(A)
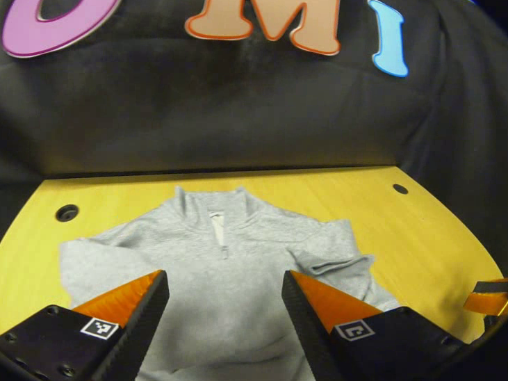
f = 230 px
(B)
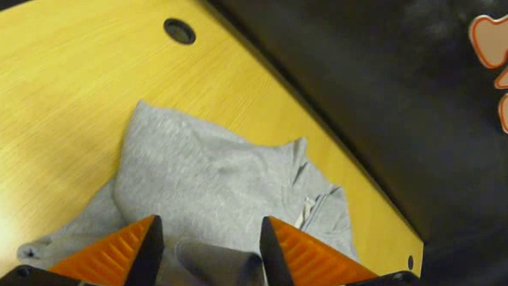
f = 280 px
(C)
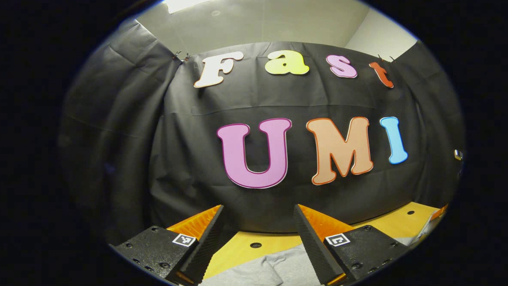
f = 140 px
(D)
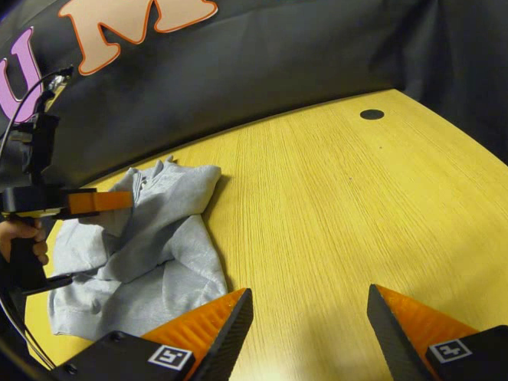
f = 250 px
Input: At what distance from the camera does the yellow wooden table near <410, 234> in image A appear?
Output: 407 millimetres
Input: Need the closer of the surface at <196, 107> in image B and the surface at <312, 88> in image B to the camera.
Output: The surface at <196, 107> in image B
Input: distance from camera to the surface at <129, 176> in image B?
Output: 206 millimetres
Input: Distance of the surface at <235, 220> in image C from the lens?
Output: 583 millimetres
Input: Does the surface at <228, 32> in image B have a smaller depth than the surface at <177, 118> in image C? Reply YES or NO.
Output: YES
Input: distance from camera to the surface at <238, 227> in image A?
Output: 348 millimetres
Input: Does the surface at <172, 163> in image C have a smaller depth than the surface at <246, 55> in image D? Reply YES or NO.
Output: NO
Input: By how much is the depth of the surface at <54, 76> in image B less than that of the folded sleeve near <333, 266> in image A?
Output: 52 millimetres
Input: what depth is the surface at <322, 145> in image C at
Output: 521 millimetres
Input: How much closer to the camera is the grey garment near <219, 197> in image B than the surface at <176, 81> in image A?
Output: 88 millimetres
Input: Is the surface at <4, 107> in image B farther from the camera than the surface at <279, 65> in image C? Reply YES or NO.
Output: NO
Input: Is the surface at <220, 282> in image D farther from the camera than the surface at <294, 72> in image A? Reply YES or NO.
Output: NO
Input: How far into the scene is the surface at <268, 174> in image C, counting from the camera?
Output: 558 millimetres
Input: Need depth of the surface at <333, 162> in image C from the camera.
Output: 499 millimetres
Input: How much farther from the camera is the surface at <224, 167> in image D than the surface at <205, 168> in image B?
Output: 245 millimetres
